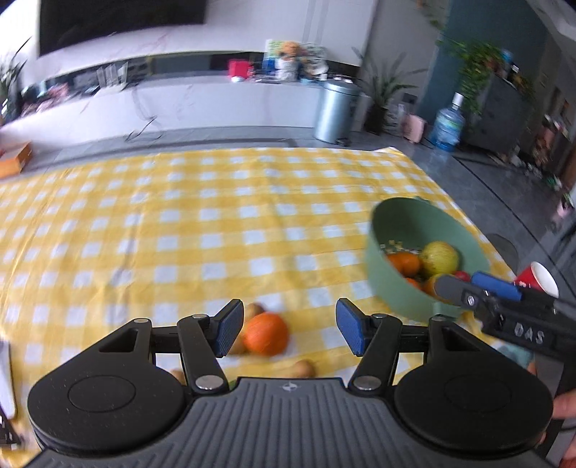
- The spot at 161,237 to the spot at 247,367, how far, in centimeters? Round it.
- I'd say 22cm.
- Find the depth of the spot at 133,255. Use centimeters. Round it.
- Close to 33cm.
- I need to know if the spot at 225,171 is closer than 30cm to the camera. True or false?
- False
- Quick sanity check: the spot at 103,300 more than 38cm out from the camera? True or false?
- False
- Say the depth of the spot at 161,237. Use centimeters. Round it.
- It's about 36cm away.
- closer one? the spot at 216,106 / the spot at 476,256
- The spot at 476,256 is the nearer one.
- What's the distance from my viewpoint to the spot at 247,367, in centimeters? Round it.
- Roughly 25cm from the viewpoint.
